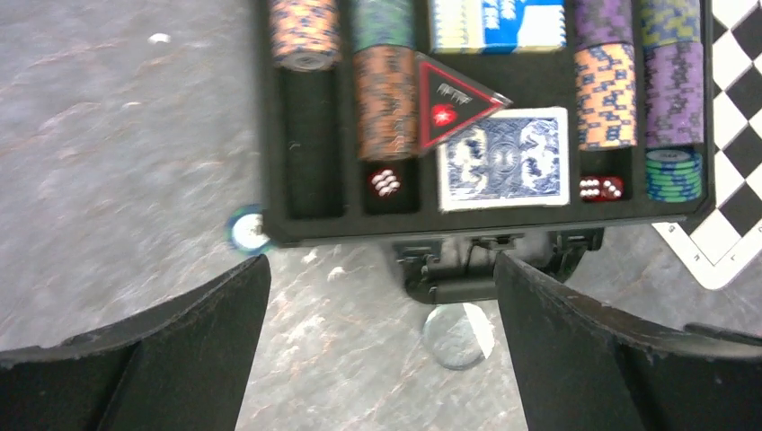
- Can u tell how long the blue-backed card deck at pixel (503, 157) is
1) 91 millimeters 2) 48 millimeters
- 1
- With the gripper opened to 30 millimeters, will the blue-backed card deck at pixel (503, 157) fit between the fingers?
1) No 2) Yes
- 1
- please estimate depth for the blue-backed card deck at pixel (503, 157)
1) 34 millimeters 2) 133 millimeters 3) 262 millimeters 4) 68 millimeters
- 3
